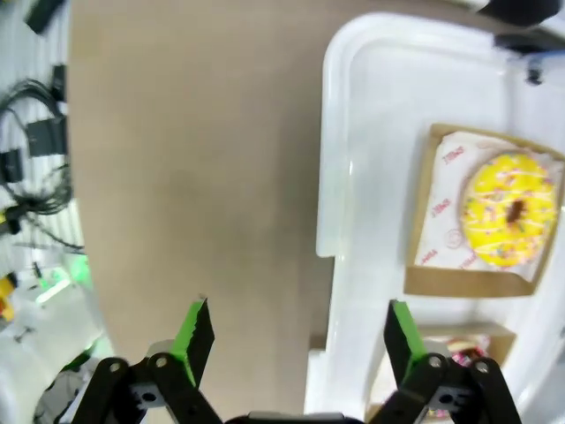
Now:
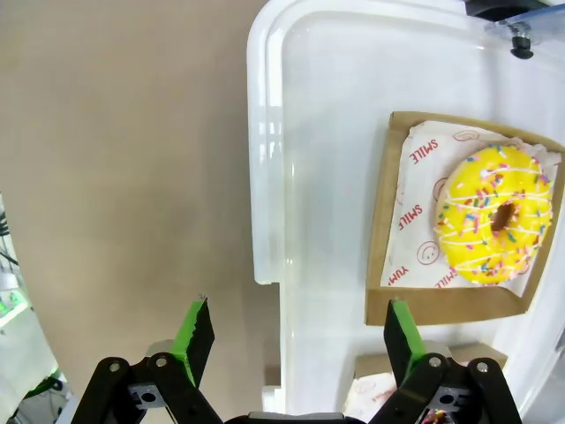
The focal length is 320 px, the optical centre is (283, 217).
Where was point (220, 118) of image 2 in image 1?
[293, 120]
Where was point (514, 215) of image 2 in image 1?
[523, 210]
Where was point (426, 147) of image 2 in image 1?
[454, 152]
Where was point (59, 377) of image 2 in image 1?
[93, 353]
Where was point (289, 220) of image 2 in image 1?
[345, 205]
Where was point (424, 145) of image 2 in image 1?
[453, 150]
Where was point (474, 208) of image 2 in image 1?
[491, 201]
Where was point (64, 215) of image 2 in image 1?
[139, 194]
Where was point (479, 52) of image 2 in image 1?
[501, 79]
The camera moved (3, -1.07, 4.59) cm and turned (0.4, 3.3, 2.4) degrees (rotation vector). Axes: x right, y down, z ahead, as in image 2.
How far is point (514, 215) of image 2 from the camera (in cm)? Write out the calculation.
In image 1: (523, 210)
Lens distortion: too large to triangulate
Estimated depth ≈ 17.3 cm
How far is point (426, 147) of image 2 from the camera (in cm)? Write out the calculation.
In image 1: (454, 152)
Lens distortion: too large to triangulate
Estimated depth ≈ 18.3 cm
